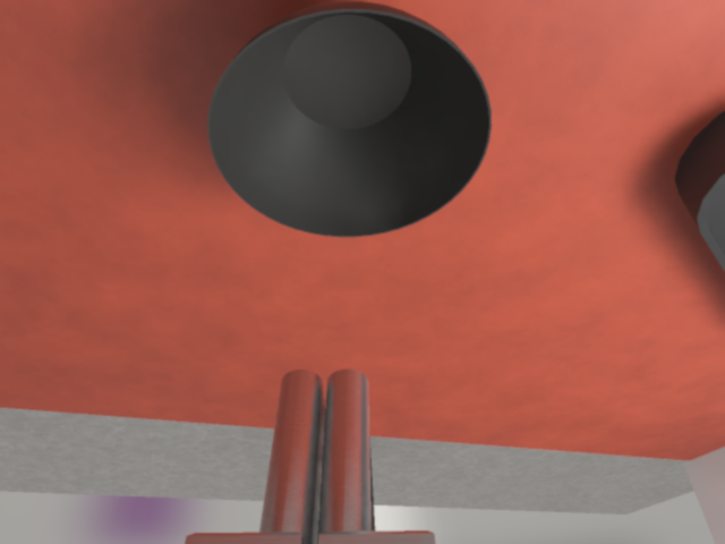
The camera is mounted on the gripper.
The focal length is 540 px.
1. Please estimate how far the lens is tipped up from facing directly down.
53 degrees.
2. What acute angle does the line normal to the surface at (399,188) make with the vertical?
63 degrees.
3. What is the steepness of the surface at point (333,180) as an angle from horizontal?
59 degrees.
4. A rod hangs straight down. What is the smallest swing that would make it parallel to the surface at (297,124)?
37 degrees.
